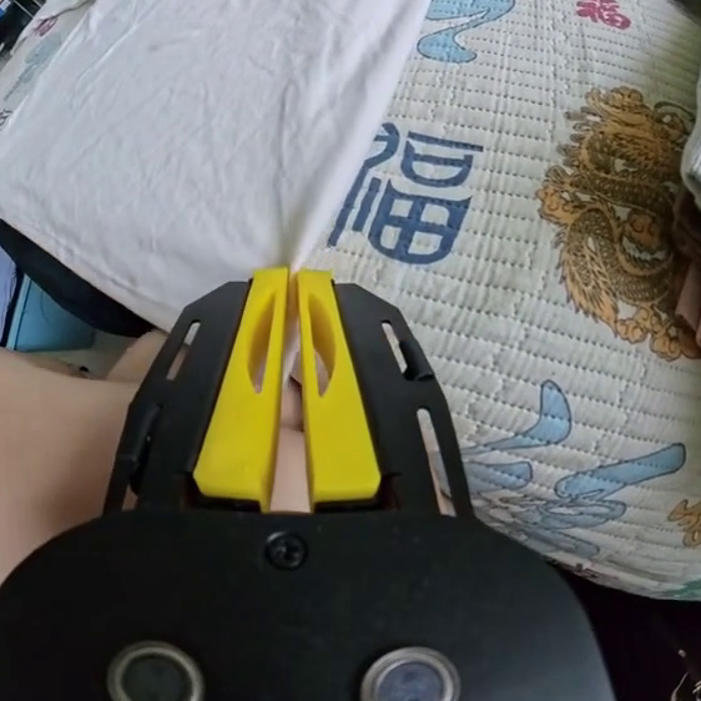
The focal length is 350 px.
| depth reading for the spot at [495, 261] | 22.3 cm |
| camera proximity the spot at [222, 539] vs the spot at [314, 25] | the spot at [222, 539] |
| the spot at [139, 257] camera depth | 26.7 cm |
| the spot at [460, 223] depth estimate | 23.1 cm |
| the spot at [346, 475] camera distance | 6.8 cm |
